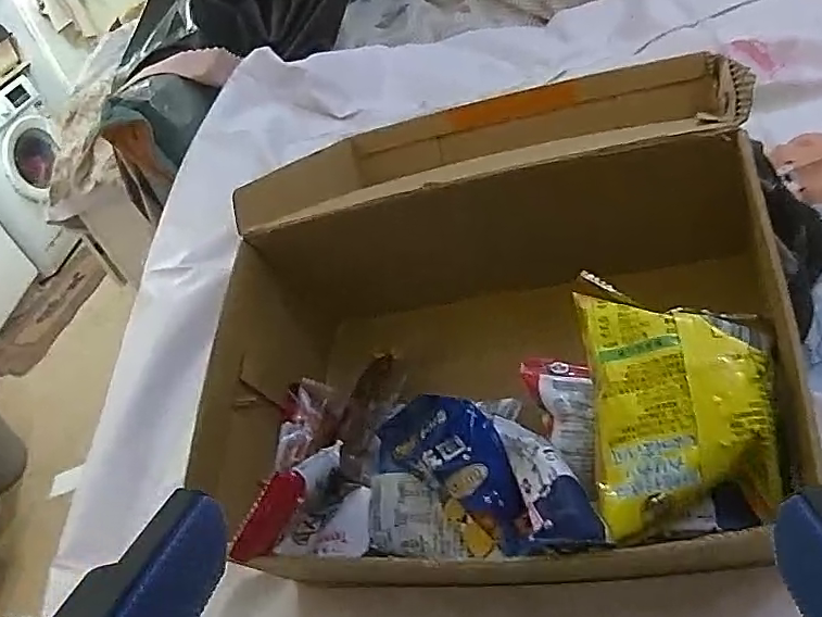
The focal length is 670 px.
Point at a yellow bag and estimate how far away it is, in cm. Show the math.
Position in the image: (680, 392)
Opposite edges: (595, 418), (771, 398)
Span in the image = sqrt((771 - 595)^2 + (418 - 398)^2) = 177 px
Real span: about 6.6 cm
Depth = focal length * real span / span in the image = 670 * 6.6 / 177 = 25.0 cm
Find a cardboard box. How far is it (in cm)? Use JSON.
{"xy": [439, 240], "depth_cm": 36.7}
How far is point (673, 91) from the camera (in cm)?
45.2
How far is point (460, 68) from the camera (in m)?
0.831
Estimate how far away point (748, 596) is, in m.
0.259
